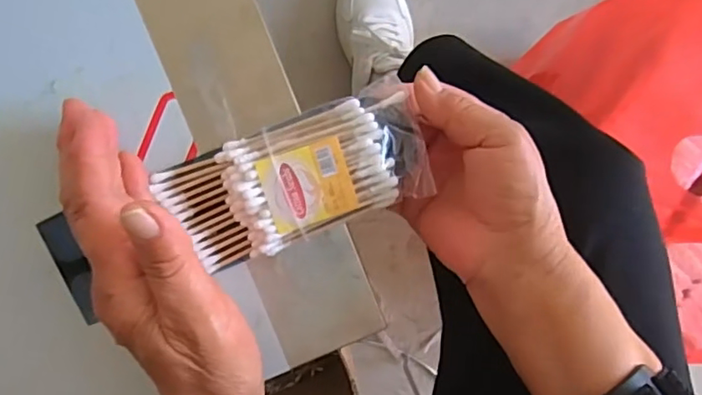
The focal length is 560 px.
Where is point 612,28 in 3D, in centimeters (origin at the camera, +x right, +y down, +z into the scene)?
(27.1, -17.6, 58.0)

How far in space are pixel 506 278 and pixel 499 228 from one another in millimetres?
25

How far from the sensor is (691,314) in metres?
0.58

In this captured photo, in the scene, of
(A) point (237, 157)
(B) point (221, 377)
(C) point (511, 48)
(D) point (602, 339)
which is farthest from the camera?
(C) point (511, 48)

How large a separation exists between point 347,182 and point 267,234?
48 millimetres

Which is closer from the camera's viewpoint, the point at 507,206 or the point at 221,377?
the point at 221,377

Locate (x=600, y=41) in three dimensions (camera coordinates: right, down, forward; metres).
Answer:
(0.260, -0.162, 0.583)

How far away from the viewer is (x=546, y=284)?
0.867ft

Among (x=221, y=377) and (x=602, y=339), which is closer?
(x=221, y=377)

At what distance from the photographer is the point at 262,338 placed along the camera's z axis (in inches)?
11.92

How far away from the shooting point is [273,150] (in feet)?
0.92

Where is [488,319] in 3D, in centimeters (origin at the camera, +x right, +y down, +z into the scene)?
(7.0, 6.2, 28.6)

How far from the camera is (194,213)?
291 mm

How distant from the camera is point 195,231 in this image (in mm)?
291

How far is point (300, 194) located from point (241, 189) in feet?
0.10

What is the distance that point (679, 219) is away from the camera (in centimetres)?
55.8

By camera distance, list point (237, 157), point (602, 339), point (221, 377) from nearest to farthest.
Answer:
point (221, 377) → point (602, 339) → point (237, 157)

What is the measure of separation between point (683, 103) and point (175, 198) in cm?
44.4

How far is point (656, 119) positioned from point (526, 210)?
1.079ft

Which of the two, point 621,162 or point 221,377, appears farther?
point 621,162

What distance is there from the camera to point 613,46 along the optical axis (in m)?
0.56

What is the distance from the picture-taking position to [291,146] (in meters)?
0.28

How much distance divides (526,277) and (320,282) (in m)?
0.11
